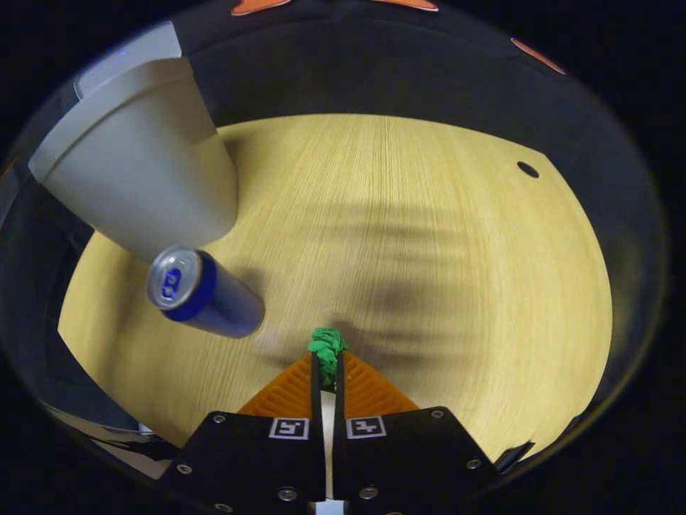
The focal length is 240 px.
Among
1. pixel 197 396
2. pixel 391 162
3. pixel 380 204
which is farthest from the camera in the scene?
pixel 391 162

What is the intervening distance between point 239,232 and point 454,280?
1.010ft

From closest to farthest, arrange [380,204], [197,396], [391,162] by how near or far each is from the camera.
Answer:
[197,396] < [380,204] < [391,162]

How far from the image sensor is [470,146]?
16.06 inches

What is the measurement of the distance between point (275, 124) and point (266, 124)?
2.8 cm

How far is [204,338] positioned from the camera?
240 millimetres

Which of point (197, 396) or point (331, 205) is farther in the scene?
point (331, 205)

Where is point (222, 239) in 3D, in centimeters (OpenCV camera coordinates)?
(-18.3, -3.3, 31.9)

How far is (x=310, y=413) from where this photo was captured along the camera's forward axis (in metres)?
0.074

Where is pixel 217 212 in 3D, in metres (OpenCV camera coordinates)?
(-0.180, -0.077, 0.296)

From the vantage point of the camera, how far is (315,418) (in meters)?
0.070

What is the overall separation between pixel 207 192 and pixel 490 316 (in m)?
0.404

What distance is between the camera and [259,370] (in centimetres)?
21.9

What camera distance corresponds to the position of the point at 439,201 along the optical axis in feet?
1.063

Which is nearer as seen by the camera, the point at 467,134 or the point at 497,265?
the point at 497,265

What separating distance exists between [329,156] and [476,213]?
0.285 m

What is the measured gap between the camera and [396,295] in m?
0.260

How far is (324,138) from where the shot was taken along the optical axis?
444 millimetres

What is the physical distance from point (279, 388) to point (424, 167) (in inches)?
16.37

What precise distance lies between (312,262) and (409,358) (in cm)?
17.5

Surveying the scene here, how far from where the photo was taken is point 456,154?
1.271 feet

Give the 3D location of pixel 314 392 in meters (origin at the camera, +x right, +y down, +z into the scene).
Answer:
(-0.012, 0.072, 0.092)

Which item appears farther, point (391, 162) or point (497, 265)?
point (391, 162)
